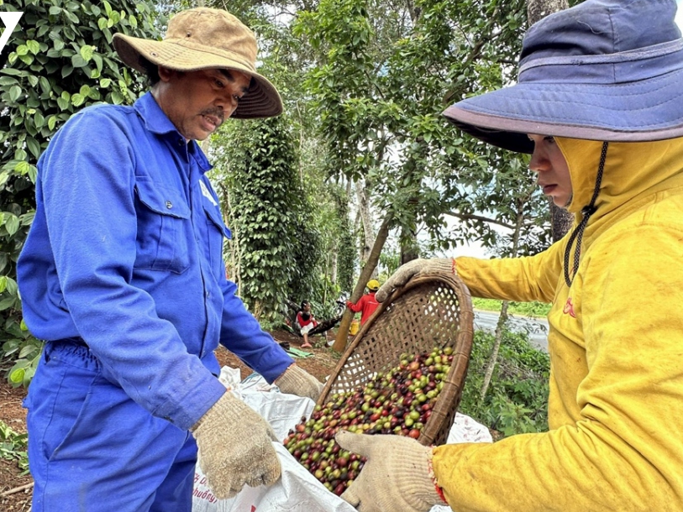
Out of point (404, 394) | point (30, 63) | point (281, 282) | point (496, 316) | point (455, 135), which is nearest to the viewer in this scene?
point (404, 394)

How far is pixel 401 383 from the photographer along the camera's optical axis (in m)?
1.66

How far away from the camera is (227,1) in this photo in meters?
11.0

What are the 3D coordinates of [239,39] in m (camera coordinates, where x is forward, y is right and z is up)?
(1.61, -0.34, 0.71)

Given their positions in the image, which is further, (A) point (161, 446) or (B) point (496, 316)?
(B) point (496, 316)

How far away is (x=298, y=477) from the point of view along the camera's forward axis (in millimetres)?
1283

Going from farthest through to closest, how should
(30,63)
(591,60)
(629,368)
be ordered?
(30,63) → (591,60) → (629,368)

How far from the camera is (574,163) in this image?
1050 millimetres

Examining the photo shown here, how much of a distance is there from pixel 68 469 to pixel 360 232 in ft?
36.3

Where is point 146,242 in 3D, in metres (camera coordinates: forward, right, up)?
(1.35, -0.54, 0.04)

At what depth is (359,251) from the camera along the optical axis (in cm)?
1428

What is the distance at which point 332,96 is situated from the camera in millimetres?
5788

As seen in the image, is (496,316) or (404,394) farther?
(496,316)

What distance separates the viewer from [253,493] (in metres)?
1.38

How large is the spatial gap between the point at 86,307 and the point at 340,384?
3.57 feet

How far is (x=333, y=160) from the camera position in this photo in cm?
640

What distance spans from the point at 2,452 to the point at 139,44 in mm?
2217

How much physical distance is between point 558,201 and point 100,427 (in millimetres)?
1342

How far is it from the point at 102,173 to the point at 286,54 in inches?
485

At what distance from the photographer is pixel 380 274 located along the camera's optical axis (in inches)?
750

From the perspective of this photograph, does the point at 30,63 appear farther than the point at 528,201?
No

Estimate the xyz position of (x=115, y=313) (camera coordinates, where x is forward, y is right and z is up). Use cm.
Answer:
(113, -53, -13)

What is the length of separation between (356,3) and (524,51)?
200 inches
